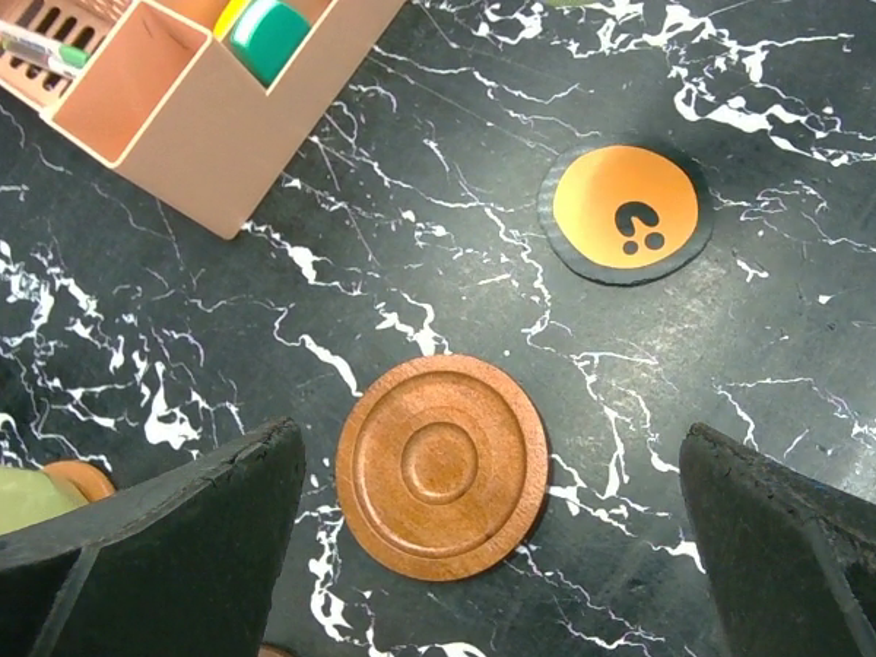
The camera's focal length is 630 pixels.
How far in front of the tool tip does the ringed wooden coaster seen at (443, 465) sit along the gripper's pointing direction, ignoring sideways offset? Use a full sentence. The forward offset of the ringed wooden coaster from the gripper's fingertips along the approach axis is 0.076 metres.
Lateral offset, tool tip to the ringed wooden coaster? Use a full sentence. In the left-right direction, the ringed wooden coaster is displaced from the claw by 0.025 metres left.
